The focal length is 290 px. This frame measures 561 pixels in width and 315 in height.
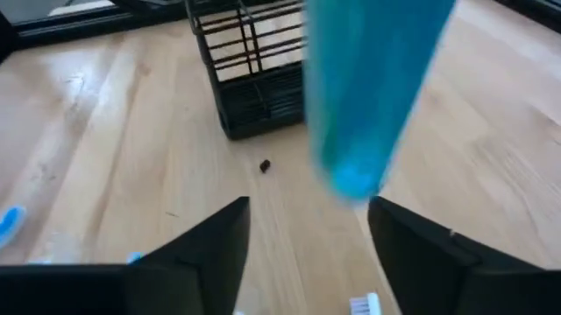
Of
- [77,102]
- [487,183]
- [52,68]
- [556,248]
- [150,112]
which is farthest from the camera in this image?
[52,68]

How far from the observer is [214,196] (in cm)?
22.2

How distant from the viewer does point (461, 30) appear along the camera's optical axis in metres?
0.35

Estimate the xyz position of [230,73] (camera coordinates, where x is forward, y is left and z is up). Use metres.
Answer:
(0.339, 0.061, 0.102)

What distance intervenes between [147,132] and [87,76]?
0.18 m

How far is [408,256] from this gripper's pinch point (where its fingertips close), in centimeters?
4.1

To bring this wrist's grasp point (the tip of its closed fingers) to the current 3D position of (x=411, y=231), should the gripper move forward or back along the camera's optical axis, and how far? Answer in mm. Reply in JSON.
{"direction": "back", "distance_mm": 33}

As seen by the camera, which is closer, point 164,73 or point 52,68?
point 164,73

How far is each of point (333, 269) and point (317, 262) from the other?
0.41 inches

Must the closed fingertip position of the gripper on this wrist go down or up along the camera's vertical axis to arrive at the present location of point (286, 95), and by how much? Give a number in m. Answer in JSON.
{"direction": "up", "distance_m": 0.079}

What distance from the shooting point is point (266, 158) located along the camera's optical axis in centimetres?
24.2

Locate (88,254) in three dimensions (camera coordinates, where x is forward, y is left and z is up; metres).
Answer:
(0.199, 0.138, -0.069)

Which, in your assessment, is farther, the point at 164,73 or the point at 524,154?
the point at 164,73

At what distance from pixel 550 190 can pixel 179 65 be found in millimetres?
392

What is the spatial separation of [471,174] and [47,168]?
1.206 feet

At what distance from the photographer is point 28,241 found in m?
0.21

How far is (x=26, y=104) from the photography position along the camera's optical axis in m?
0.34

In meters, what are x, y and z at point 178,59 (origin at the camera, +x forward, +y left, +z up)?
(0.376, 0.138, 0.132)

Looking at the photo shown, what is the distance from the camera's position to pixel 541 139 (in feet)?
0.74

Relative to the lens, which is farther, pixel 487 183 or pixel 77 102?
pixel 77 102

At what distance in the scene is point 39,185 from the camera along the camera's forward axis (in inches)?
9.81

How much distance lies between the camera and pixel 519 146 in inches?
8.74

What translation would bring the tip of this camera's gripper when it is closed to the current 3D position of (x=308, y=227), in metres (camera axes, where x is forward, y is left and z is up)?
(0.087, -0.008, -0.030)

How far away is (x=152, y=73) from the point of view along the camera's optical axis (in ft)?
1.18

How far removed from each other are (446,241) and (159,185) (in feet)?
0.72

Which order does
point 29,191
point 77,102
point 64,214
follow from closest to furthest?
1. point 64,214
2. point 29,191
3. point 77,102
